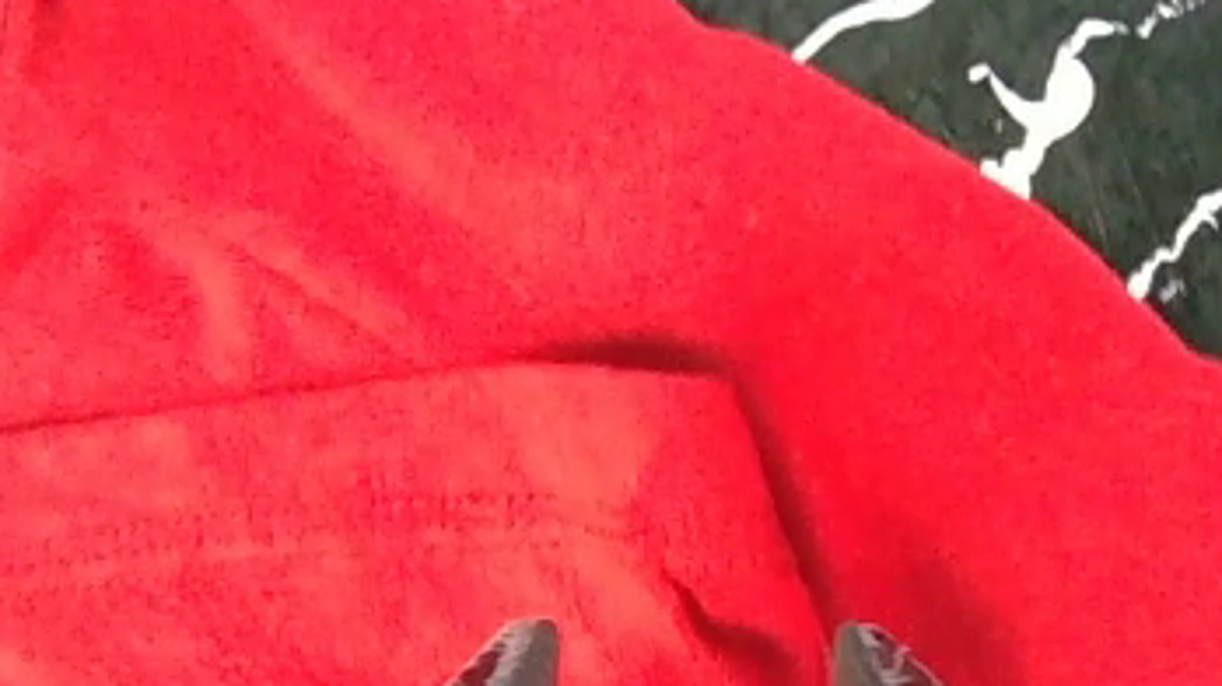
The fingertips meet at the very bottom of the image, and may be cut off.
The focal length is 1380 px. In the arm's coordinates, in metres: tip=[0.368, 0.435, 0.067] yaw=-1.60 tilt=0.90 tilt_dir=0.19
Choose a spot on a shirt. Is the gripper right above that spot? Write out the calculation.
Shirt: pixel (274, 502)
Spot straight below the gripper: (765, 626)
Offset right in the picture ≈ -0.073 m
Offset up in the picture ≈ 0.017 m
Picture right, in the arm's axes = (cos(yaw), sin(yaw)) = (cos(-1.60), sin(-1.60)) = (-0.029, -1.000)
Picture up, in the arm's axes = (-sin(yaw), cos(yaw)) = (1.000, -0.029)
Move = offset right × picture right + offset up × picture up = -0.073 × (-0.029, -1.000) + 0.017 × (1.000, -0.029) = (0.019, 0.073) m
Target = tip + move = (0.368, 0.435) + (0.019, 0.073) = (0.387, 0.508) m
Length of the move = √(0.019² + 0.073²) = 0.075 m
Lined up (within 0.02 m)? 0.075 ≥ 0.02, so no
